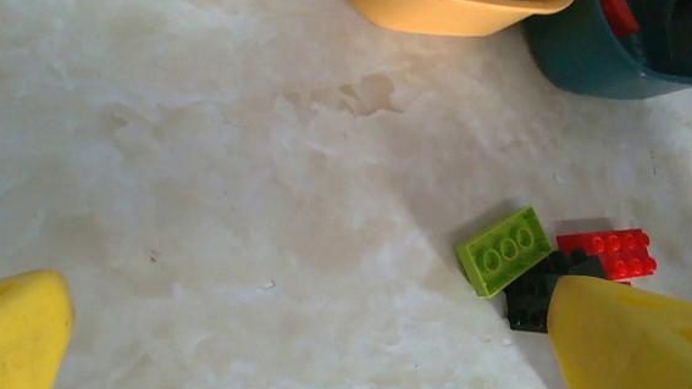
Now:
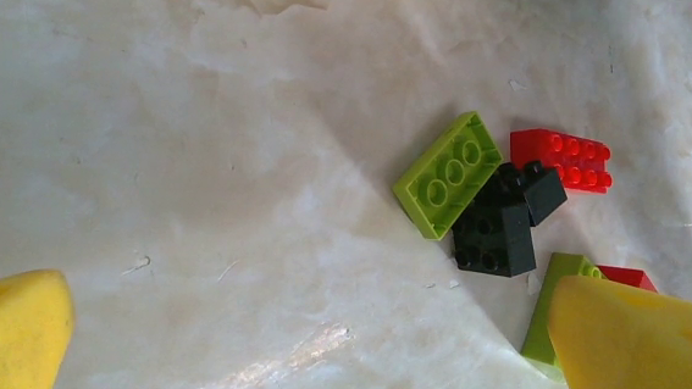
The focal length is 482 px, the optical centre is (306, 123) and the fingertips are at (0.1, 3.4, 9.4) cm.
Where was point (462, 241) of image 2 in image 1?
[514, 305]
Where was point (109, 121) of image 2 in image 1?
[254, 183]
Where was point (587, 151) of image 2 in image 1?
[629, 243]
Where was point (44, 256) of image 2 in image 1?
[209, 271]
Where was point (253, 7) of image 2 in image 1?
[351, 110]
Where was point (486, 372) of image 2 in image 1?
out of view
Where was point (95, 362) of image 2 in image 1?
[235, 353]
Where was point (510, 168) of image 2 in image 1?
[558, 254]
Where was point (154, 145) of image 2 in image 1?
[282, 202]
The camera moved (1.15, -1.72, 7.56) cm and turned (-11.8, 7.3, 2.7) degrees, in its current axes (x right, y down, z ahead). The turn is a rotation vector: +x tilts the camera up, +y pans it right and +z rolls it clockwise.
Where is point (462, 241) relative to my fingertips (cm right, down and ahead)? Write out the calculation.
Same point in image 1: (514, 305)
Lens distortion: small
Without the rotation = (514, 305) rotated by (11.8, -7.3, -2.7) degrees = (441, 185)
Disparity in y = 185 - 241 = -56 px
Pixels from centre = 185 - 123 = 62 px
Depth = (focal length × move down - pixels from centre × move ahead) / disparity = (482 × (-1.72) - 62 × 7.56) / (-56) = (-829.04 - 468.72) / (-56) = -1297.76 / (-56) = 23.2 cm
Right of the camera = (x - centre x) × depth / focal length = (462 - 306) × 23.2 / 482 = 7.5 cm
Down from the camera = (y - centre y) × depth / focal length = (241 - 123) × 23.2 / 482 = 5.7 cm
From the fingertips = (right, down, depth) - fingertips = (7.5, 5.7, 23.2) - (0.1, 3.4, 9.4) = (7.4, 2.3, 13.8) cm
Between the fingers? no
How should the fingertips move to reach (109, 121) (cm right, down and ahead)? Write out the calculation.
Same point in image 1: (254, 183)
Lens distortion: small
Without the rotation = (254, 183) rotated by (11.8, -7.3, -2.7) degrees = (191, 87)
Disparity in x = 191 - 109 = 82 px
Pixels from centre = 191 - 306 = -115 px
Depth = (focal length × move right - pixels from centre × move ahead) / disparity = (482 × 1.15 - (-115) × 7.56) / 82 = (554.3 - (-869.4)) / 82 = 1423.7 / 82 = 17.4 cm
Right of the camera = (x - centre x) × depth / focal length = (109 - 306) × 17.4 / 482 = -7.1 cm
Down from the camera = (y - centre y) × depth / focal length = (121 - 123) × 17.4 / 482 = -0.1 cm
From the fingertips = (right, down, depth) - fingertips = (-7.1, -0.1, 17.4) - (0.1, 3.4, 9.4) = (-7.2, -3.5, 8.0) cm
Between the fingers? no
